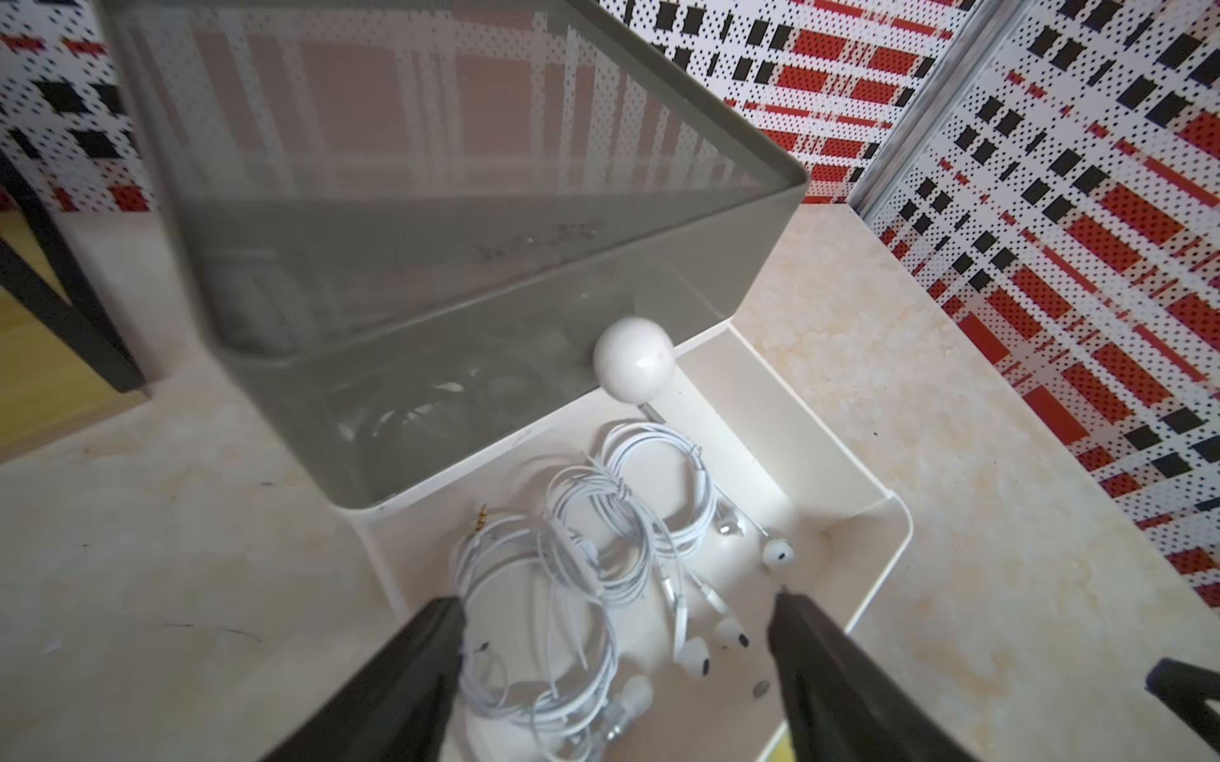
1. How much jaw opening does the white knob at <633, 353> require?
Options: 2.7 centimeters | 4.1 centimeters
2.7 centimeters
